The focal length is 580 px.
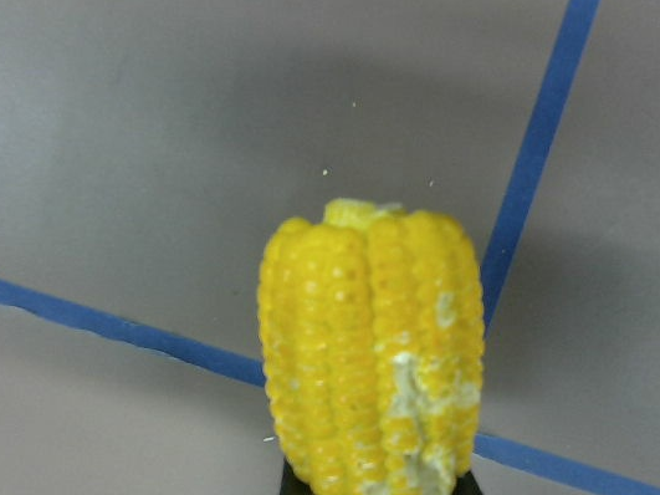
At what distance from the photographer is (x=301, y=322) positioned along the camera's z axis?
0.122m

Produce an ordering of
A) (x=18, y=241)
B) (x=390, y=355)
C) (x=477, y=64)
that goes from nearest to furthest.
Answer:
(x=390, y=355) < (x=477, y=64) < (x=18, y=241)

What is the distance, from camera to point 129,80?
220 mm

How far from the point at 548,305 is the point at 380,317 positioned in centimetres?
11.9

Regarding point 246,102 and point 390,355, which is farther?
point 246,102

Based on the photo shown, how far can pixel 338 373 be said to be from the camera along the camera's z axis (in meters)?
0.120

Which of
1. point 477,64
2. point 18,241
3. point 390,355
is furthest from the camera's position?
point 18,241

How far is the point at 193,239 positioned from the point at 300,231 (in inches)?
4.17

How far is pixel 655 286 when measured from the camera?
0.210 m

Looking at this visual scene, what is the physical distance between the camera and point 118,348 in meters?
0.230

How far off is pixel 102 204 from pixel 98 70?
0.051m

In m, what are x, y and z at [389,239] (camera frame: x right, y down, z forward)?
(0.013, -0.002, 0.122)

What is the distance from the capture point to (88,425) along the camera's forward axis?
0.770 feet

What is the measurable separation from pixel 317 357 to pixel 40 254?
159 mm

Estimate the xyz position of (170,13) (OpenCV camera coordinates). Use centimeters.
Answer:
(-5.9, -8.7, 21.6)

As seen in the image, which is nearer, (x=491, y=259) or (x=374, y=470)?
(x=374, y=470)

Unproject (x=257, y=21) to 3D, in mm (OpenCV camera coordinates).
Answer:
(-26, -82, 214)

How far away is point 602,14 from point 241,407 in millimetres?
195

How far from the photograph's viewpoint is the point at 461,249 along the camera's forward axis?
0.417 ft

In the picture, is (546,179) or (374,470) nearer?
(374,470)

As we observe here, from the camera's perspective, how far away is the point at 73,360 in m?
0.233

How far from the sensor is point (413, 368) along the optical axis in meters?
0.120

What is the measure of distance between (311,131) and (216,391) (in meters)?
0.108
